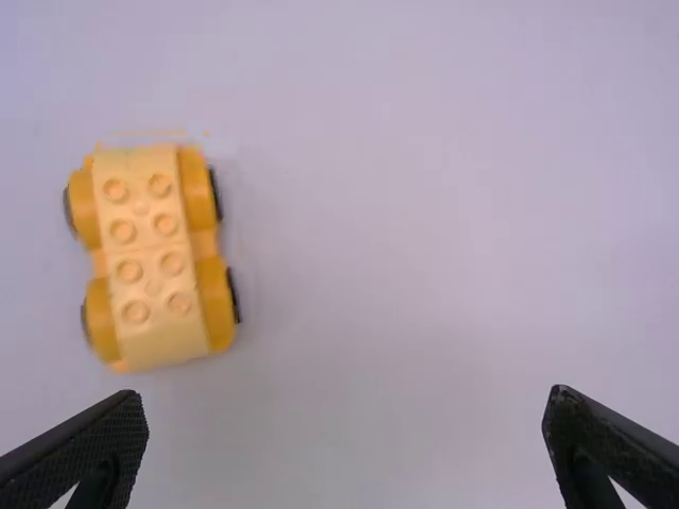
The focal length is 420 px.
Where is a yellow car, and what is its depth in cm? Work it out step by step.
Pixel: (142, 207)
Edges: (132, 149), (168, 363)
Apparent span = sqrt((168 - 132)**2 + (363 - 149)**2) = 217 px
True span ~ 8.9 cm
Depth = focal length * true span / apparent span = 420 * 8.9 / 217 = 17.2 cm
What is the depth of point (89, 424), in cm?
7.5
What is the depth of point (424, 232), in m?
0.23
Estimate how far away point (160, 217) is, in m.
0.16
